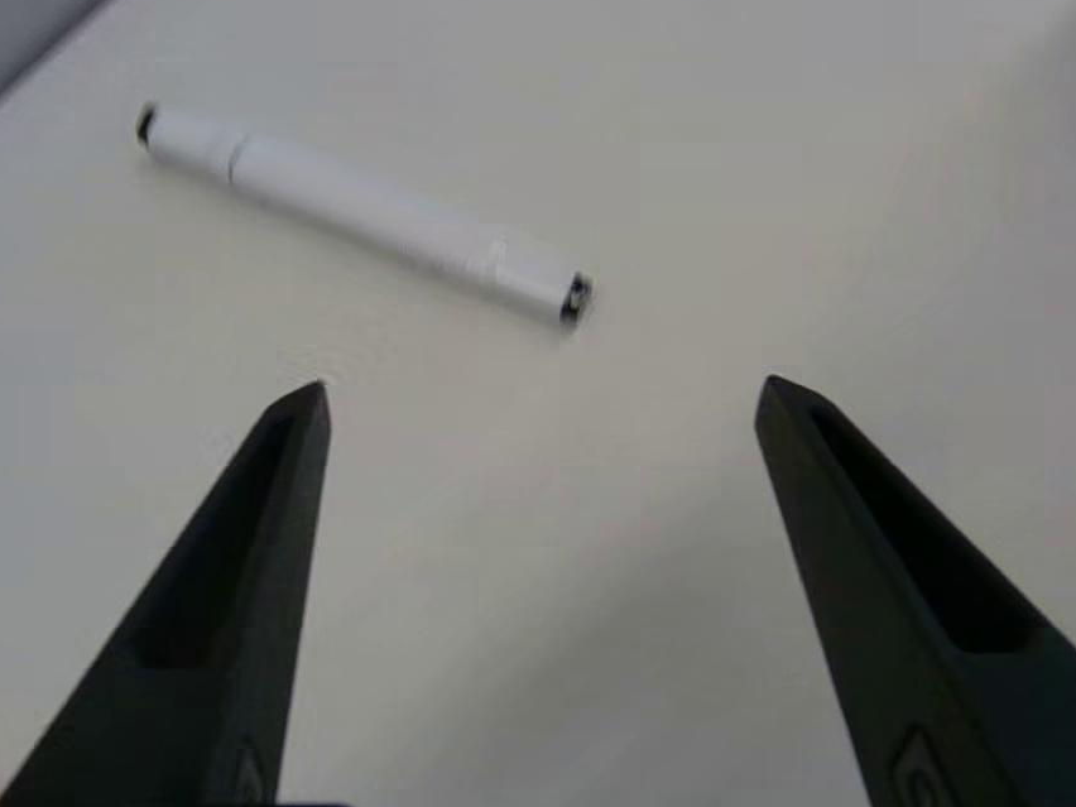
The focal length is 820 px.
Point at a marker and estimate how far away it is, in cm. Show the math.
Position in the image: (273, 172)
Opposite edges: (353, 235), (377, 177)
Apparent size = sqrt((377 - 353)**2 + (235 - 177)**2) = 63 px
Physical size ~ 2.1 cm
Depth = focal length * physical size / apparent size = 820 * 2.1 / 63 = 27.3 cm
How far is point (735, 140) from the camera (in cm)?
25.2
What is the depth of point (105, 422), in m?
0.27
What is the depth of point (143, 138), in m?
0.28
